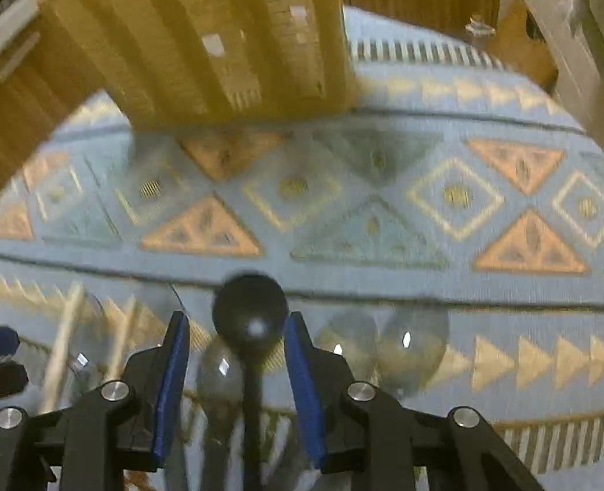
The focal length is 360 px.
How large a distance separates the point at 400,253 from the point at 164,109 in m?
0.195

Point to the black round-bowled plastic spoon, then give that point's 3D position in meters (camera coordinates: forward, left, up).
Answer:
(248, 319), at (0.171, 0.026, -0.036)

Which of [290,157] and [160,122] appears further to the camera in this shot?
[160,122]

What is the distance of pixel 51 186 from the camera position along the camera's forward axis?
0.854 feet

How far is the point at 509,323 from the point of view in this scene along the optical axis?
6.56 inches

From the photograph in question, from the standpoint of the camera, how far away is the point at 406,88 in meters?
0.243

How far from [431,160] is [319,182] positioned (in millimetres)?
75

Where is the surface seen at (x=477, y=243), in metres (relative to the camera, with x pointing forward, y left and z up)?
(0.188, -0.101, 0.001)

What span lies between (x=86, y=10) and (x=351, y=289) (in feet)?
0.745

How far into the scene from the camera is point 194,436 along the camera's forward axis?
0.538ft

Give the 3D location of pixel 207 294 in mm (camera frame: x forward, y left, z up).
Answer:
(198, 54, -28)

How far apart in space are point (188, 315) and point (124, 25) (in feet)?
0.594

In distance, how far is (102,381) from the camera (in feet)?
0.596

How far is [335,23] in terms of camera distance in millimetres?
175

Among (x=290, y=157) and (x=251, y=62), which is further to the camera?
(x=290, y=157)

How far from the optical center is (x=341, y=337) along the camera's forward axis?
0.586 feet

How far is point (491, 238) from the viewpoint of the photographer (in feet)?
0.616

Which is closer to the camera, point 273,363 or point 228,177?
point 273,363
